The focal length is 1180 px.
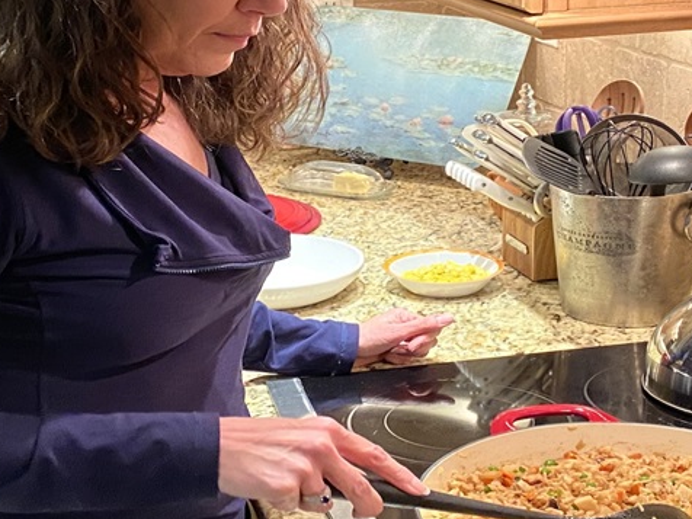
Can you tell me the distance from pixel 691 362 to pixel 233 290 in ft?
1.79

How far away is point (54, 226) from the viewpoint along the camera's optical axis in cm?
89

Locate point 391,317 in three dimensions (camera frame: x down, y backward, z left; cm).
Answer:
(7, -143, -6)

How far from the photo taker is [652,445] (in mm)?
1185

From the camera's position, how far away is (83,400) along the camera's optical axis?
96 cm

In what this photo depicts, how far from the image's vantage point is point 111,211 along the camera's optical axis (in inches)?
36.1

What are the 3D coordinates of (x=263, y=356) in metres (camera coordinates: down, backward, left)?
(0.11, -1.37, 0.10)

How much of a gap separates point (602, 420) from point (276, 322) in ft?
1.28

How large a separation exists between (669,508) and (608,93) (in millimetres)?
884

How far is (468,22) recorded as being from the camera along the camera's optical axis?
82.3 inches

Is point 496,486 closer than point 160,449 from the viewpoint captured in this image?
No

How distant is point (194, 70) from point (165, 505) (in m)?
0.35

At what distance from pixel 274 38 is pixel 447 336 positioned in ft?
1.72

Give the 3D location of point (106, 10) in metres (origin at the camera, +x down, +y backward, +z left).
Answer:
(-0.18, -0.83, 0.17)

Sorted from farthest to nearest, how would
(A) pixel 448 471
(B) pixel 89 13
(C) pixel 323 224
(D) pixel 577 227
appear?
(C) pixel 323 224 → (D) pixel 577 227 → (A) pixel 448 471 → (B) pixel 89 13

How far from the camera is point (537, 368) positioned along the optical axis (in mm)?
1431

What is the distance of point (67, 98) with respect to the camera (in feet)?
2.77

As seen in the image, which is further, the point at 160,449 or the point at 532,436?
the point at 532,436

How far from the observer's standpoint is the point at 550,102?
209 centimetres

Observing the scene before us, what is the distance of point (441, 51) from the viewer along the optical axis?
2.12 m

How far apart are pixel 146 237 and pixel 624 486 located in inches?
20.2

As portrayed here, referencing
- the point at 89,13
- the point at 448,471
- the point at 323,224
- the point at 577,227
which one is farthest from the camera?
the point at 323,224

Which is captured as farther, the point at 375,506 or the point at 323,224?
the point at 323,224
